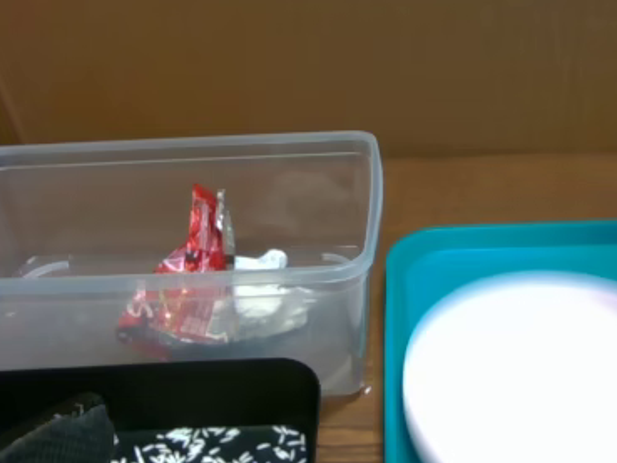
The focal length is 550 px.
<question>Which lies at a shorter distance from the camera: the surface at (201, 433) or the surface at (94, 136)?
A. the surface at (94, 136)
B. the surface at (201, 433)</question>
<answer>B</answer>
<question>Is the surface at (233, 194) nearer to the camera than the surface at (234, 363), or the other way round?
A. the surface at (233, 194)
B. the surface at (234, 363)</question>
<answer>B</answer>
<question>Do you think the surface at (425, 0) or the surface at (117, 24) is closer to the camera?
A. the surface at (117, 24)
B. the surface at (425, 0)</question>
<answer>B</answer>
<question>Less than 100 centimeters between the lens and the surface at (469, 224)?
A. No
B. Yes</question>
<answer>B</answer>
